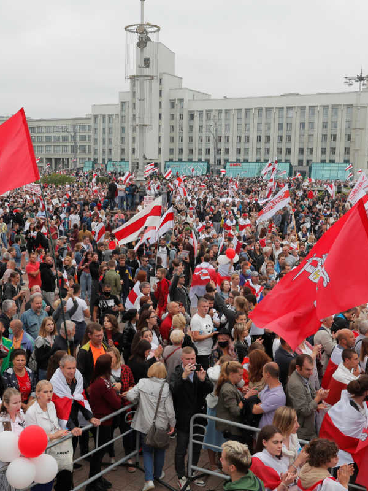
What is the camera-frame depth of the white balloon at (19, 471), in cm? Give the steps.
Opposite edges: (21, 456), (21, 489)
Physical size parallel to the image plane ≈ 25.2 cm
Size in pixels = 489 - 456 = 33 px
Focal length ≈ 530 px
Depth = focal length * physical size / size in pixels = 530 * 25.2 / 33 = 404.7 cm
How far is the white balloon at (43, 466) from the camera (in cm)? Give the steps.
Opposite edges: (43, 453), (43, 484)
Physical size parallel to the image plane ≈ 24.6 cm
Size in pixels = 484 - 453 = 31 px
Depth = focal length * physical size / size in pixels = 530 * 24.6 / 31 = 420.6 cm
